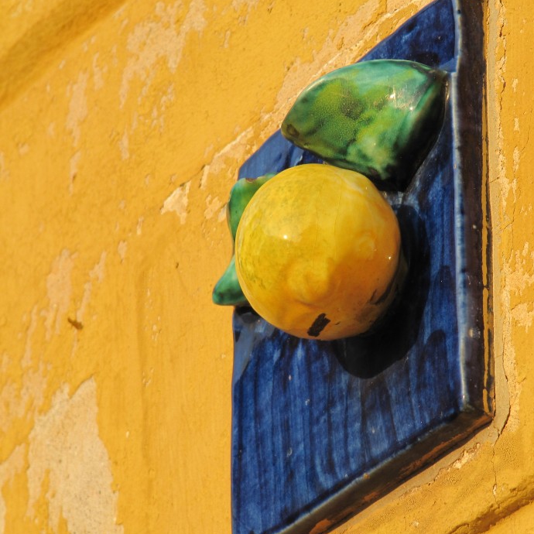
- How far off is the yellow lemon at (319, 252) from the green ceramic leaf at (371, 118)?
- 0.081 meters
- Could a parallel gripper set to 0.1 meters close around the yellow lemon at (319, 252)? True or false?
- true
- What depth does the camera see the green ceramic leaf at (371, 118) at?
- 0.771 meters
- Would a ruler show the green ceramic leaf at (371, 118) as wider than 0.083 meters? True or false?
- false
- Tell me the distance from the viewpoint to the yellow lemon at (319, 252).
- 0.713 meters
